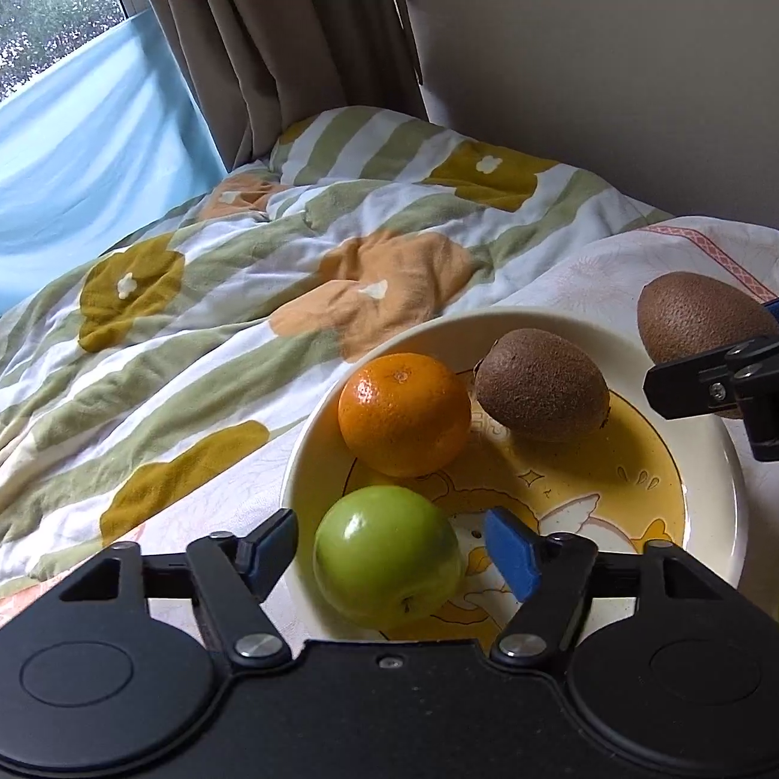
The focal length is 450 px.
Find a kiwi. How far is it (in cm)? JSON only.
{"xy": [541, 382], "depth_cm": 18.4}
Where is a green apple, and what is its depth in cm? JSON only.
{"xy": [386, 564], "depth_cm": 14.4}
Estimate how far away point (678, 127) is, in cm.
57.7
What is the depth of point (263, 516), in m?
0.223
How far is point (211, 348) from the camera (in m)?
0.596
